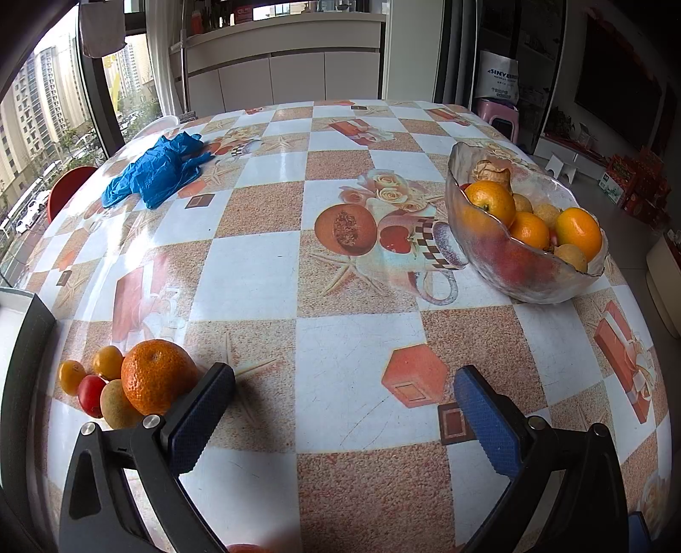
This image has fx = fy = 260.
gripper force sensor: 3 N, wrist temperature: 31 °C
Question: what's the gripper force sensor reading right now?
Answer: the gripper force sensor reads 3 N.

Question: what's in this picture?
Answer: a gripper reaching over a table with a patterned checkered cloth, a clear bowl of fruit, some loose fruit and a crumpled blue item.

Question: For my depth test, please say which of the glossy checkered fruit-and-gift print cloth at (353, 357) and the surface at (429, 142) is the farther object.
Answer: surface at (429, 142)

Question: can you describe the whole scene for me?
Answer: a table covered in a checkered cloth with printed designs fills most of the view, with a clear bowl of fruit on the right and a small group of loose fruit on the left. a crumpled blue item lies toward the far left, and the two dark gripper fingers reach in from the bottom. behind the table there's a white counter, and tall buildings show through the window on the left.

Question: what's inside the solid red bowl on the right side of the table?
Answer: the bowl on the right is actually clear, not solid red, and it holds orange and brownish round fruit.

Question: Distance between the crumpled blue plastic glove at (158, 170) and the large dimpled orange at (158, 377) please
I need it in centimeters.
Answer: 22.1

